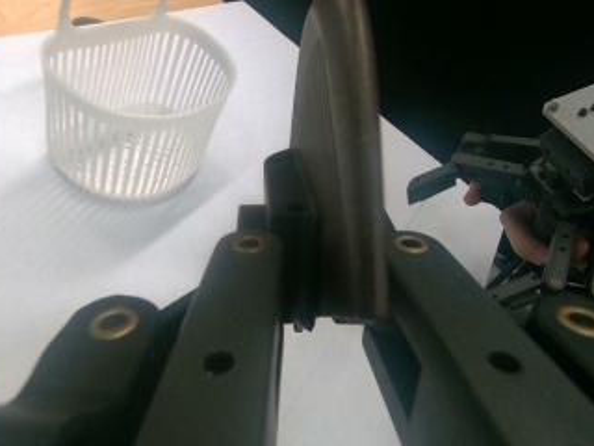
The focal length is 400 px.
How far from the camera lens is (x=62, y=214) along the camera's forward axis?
0.276 m

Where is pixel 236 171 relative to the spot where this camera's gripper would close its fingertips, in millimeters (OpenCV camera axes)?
(-58, -44, 274)

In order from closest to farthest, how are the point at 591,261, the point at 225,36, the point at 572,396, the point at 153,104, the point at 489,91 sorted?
the point at 572,396, the point at 591,261, the point at 153,104, the point at 225,36, the point at 489,91

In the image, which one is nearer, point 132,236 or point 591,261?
point 591,261

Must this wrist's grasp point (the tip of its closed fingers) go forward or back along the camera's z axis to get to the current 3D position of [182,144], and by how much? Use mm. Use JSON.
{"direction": "forward", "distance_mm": 171}

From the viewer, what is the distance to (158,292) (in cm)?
27.5

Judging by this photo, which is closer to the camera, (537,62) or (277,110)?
(277,110)

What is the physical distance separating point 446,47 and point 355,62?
2.074 feet

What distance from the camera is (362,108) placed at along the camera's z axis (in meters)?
0.072

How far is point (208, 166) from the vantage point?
1.213 ft

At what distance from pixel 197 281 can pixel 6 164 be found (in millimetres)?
161

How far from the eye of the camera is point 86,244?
0.892 feet

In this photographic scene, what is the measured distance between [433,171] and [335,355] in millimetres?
163

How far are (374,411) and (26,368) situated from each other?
0.229m

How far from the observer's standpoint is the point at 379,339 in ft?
0.273

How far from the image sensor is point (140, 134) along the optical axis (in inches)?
9.78

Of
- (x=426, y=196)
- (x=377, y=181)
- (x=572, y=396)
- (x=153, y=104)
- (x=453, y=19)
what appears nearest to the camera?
(x=572, y=396)

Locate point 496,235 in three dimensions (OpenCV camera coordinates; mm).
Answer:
(255, 15, 525)

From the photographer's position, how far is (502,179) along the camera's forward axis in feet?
0.977

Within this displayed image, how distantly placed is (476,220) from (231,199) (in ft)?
1.098

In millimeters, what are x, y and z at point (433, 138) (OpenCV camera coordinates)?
(232, -144, 696)

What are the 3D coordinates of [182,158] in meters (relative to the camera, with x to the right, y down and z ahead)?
(-0.085, -0.047, 0.295)

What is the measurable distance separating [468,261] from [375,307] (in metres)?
0.432

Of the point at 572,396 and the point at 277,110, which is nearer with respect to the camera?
the point at 572,396

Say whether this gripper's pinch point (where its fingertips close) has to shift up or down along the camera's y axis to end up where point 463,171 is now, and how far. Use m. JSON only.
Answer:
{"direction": "up", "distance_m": 0.035}

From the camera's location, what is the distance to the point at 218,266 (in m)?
0.075

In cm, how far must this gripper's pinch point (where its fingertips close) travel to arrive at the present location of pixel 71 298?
20.5
